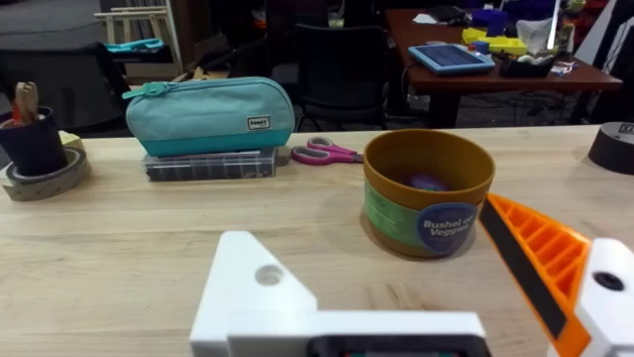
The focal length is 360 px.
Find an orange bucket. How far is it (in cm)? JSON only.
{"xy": [421, 219], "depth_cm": 35.6}
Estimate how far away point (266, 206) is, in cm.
47.7
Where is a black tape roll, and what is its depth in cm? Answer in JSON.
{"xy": [610, 154], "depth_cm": 53.5}
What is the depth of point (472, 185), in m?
0.414
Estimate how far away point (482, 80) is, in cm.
121.1
